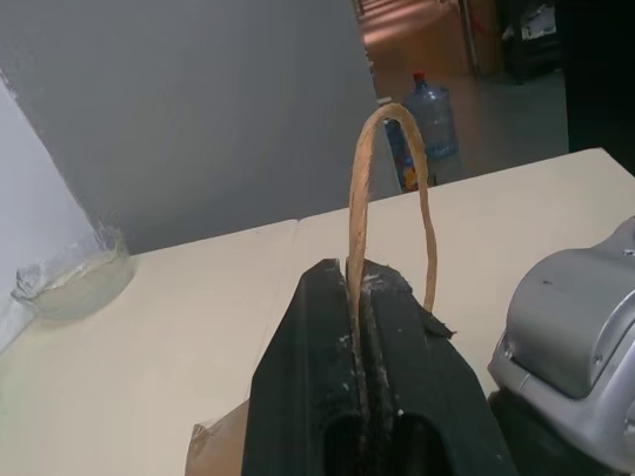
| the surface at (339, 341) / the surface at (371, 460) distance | 1.6 centimeters. |
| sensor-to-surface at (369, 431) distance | 6.3 centimeters. |
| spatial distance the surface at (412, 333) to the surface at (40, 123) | 82.8 centimeters. |
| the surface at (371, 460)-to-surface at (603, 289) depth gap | 10.2 centimeters. |
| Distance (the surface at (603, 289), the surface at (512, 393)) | 5.3 centimeters. |
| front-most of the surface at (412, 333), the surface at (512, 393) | The surface at (412, 333). |
